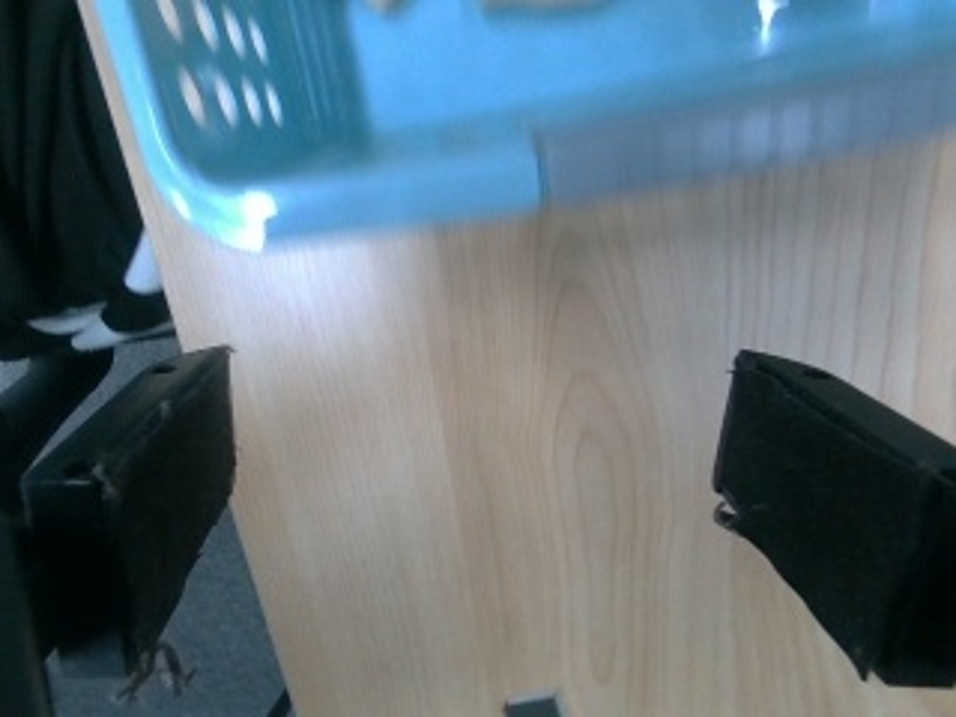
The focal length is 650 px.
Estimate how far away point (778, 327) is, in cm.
19.5
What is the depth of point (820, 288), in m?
0.19
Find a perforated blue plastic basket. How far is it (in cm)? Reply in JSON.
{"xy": [336, 118], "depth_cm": 18.1}
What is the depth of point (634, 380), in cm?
20.4
